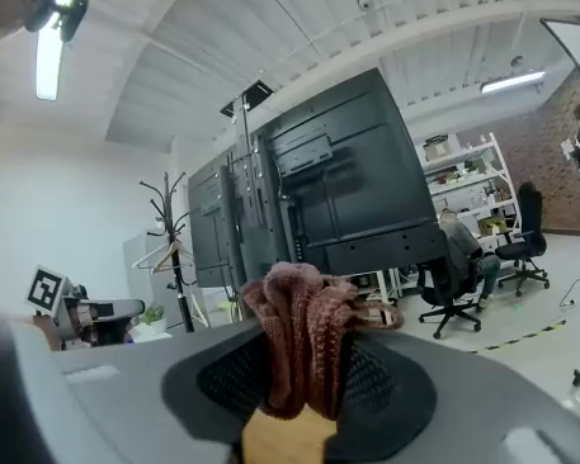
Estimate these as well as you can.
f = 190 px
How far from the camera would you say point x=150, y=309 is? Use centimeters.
106.3 cm.
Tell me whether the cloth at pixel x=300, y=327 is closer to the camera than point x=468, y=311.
Yes.
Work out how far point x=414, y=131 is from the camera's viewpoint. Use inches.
95.0 in.
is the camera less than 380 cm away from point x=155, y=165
Yes.
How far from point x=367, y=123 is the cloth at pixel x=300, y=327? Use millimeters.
627 mm.
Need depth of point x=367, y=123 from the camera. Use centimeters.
52.6 cm.
